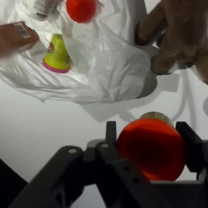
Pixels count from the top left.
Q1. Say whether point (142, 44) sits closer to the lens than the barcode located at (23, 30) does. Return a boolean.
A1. True

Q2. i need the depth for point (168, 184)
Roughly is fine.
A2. Around 9 centimetres.

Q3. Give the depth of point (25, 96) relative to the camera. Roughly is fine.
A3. Around 52 centimetres.

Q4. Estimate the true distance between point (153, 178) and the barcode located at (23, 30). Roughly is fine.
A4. Around 35 centimetres.

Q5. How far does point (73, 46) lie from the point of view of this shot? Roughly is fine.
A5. Around 35 centimetres.

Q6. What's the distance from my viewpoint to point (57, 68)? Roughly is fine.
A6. Around 37 centimetres.

